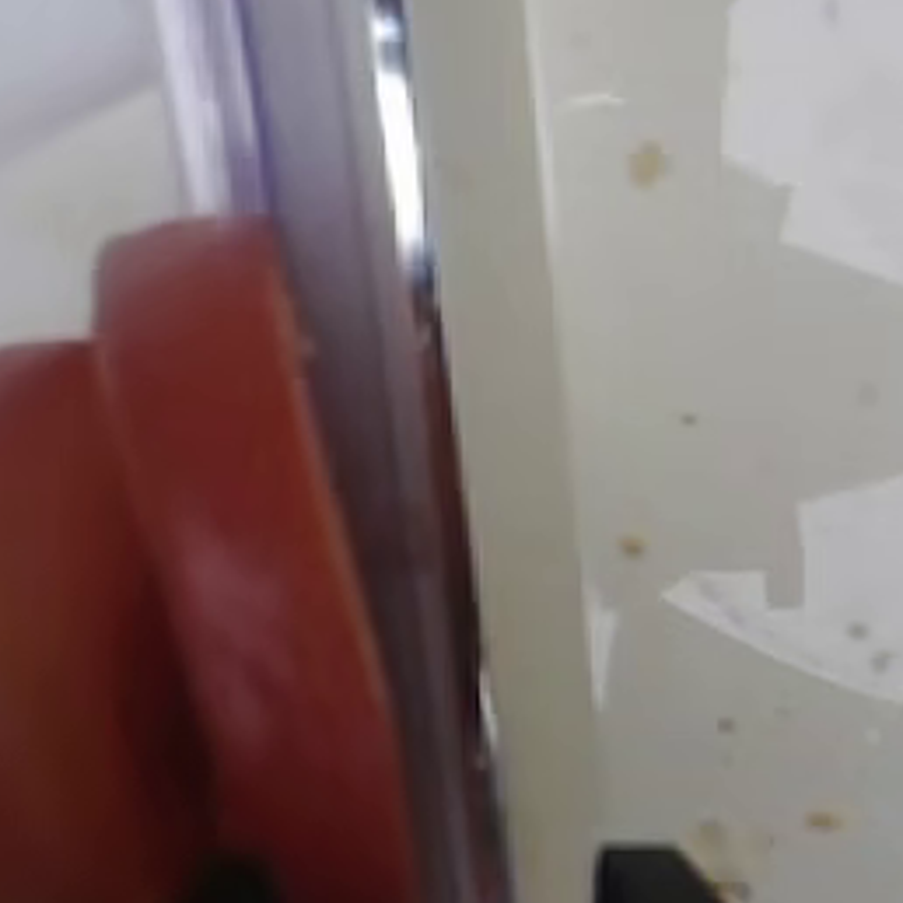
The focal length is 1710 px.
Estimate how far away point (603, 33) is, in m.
0.148
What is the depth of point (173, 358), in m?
0.109
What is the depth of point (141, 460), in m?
0.107
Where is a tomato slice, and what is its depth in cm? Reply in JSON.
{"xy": [229, 481], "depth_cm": 10.6}
